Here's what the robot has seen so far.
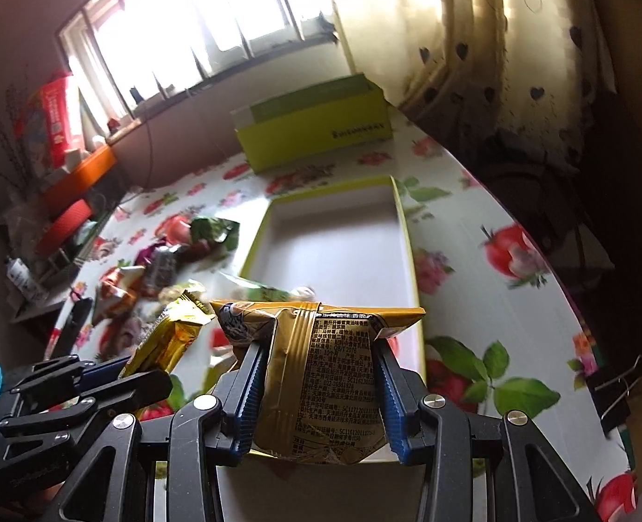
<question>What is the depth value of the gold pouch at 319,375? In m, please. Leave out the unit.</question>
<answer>0.096</answer>
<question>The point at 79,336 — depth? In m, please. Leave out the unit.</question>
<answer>0.336</answer>
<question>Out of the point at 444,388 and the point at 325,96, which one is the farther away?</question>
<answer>point at 325,96</answer>
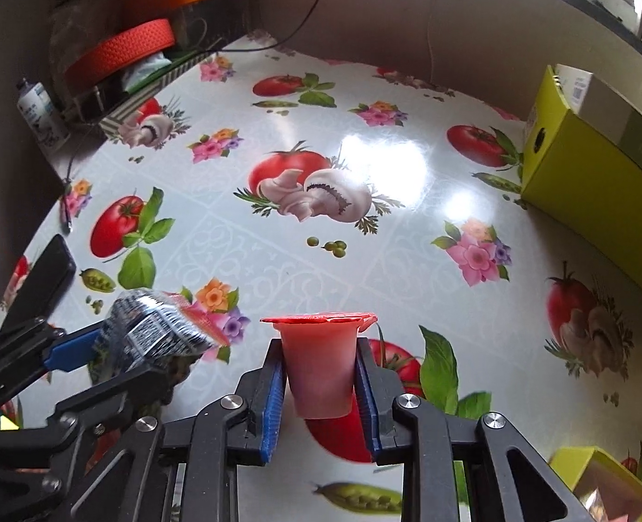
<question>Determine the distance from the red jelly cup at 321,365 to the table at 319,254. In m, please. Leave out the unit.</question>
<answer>0.090</answer>
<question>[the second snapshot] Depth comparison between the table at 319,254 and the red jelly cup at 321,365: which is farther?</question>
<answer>table</answer>
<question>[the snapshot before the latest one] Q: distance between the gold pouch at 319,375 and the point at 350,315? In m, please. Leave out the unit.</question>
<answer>0.026</answer>
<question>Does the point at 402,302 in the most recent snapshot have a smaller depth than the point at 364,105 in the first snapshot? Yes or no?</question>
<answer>yes</answer>
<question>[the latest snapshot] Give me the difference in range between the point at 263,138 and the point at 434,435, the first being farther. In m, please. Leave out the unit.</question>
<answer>0.187</answer>
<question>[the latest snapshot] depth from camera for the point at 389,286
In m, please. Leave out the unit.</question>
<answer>0.165</answer>
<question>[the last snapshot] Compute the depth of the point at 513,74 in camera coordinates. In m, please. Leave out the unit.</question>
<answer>0.293</answer>
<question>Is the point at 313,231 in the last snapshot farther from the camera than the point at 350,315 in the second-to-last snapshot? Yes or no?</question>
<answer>yes</answer>
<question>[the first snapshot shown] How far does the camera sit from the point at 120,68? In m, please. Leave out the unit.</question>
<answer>0.563</answer>
